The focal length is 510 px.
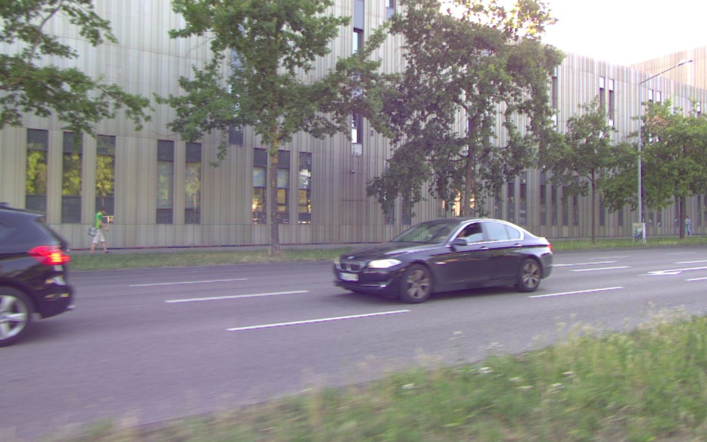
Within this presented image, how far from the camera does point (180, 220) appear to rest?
2315 cm

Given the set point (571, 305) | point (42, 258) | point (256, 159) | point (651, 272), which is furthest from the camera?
point (256, 159)

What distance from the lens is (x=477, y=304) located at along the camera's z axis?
333 inches

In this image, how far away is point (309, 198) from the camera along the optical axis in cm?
2720

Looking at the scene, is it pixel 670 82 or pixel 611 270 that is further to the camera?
pixel 670 82

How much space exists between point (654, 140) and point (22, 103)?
35.8 meters

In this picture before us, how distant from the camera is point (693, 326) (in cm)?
557

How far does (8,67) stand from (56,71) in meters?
2.25

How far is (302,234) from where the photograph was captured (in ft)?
88.5

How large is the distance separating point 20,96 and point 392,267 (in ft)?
47.3

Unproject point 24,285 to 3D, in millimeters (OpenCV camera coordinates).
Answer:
(-3781, 714, 5638)

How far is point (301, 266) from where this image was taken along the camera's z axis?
605 inches

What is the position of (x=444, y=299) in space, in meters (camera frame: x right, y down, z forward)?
(1.51, 1.27, 8.89)

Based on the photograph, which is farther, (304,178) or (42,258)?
(304,178)

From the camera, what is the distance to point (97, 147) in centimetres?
2098

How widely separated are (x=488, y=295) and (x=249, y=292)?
435cm

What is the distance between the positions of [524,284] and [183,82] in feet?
46.6

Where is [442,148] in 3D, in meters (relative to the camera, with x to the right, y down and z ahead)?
(3.53, -2.79, 20.94)

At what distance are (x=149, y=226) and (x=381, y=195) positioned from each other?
427 inches

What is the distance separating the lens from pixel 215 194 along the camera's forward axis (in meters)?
24.1

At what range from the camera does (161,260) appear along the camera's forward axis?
591 inches

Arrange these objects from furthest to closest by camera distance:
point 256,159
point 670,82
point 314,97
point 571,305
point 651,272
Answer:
1. point 670,82
2. point 256,159
3. point 314,97
4. point 651,272
5. point 571,305
